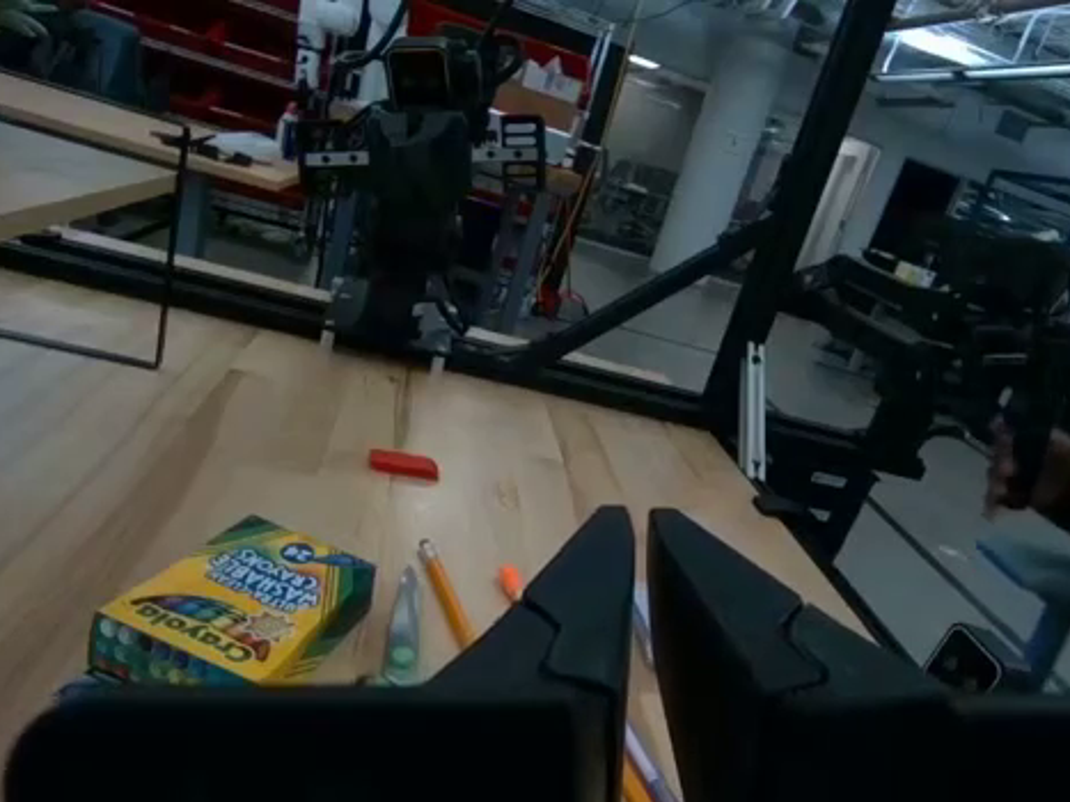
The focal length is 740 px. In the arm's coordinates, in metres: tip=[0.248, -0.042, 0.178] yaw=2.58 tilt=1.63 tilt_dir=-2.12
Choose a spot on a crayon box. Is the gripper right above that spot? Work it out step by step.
Crayon box: pixel (244, 608)
Spot straight below the gripper: below the image
Error right in the image ≈ -0.114 m
Error up in the image ≈ 0.188 m
Image right, in the arm's axes = (cos(yaw), sin(yaw)) = (cos(2.58), sin(2.58)) = (-0.846, 0.533)
Image up, in the arm's axes = (-sin(yaw), cos(yaw)) = (-0.533, -0.846)
Move = error right · image right + error up · image up = -0.114 · (-0.846, 0.533) + 0.188 · (-0.533, -0.846) = (-0.004, -0.220) m
Goal = tip + move = (0.248, -0.042) + (-0.004, -0.220) = (0.244, -0.262) m
Distance to move = √((-0.004)² + (-0.220)²) = 0.220 m
Lined up (within 0.02 m)? 0.220 ≥ 0.02, so no
